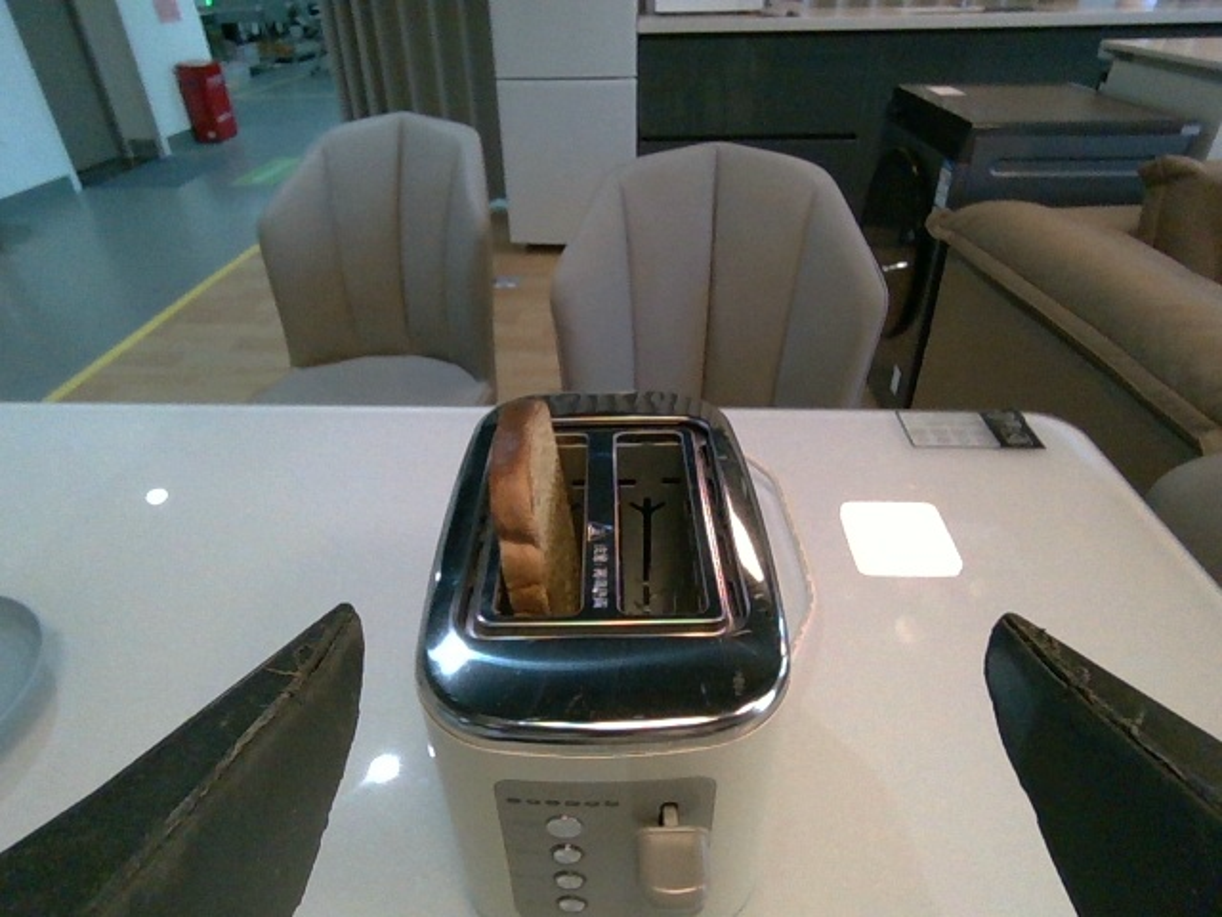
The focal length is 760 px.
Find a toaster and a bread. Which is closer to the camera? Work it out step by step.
Toaster: pixel (600, 736), depth ≈ 27.1 cm
Bread: pixel (527, 495), depth ≈ 33.5 cm
Comparison: 27.1 < 33.5
Closer: toaster
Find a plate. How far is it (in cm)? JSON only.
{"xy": [20, 625], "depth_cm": 56.1}
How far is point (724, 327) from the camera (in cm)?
122.9
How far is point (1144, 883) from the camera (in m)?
0.075
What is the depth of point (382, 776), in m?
0.461
